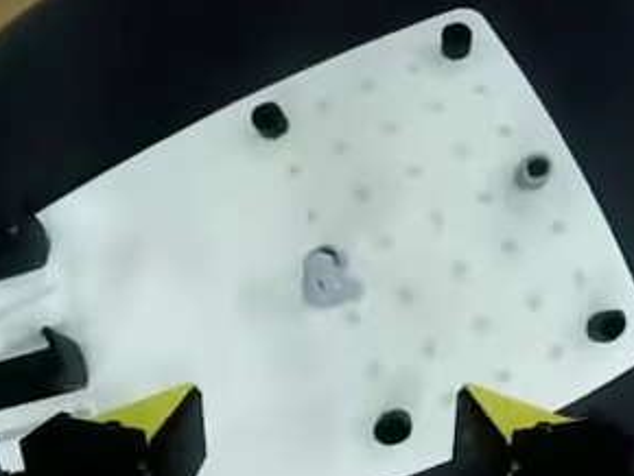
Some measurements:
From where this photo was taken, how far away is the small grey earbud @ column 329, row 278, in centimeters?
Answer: The small grey earbud @ column 329, row 278 is at a depth of 13.6 cm.
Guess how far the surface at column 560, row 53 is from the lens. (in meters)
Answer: Seen from the camera, the surface at column 560, row 53 lies at a depth of 0.167 m.
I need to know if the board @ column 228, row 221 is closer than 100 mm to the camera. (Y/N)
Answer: N.
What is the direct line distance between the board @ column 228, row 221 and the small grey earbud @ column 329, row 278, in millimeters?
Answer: The board @ column 228, row 221 and the small grey earbud @ column 329, row 278 are 59 mm apart.
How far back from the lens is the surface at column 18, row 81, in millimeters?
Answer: In this image, the depth of the surface at column 18, row 81 is roughly 238 mm.
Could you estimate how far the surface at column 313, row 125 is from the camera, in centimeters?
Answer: The distance between the lens and the surface at column 313, row 125 is 17.9 cm.
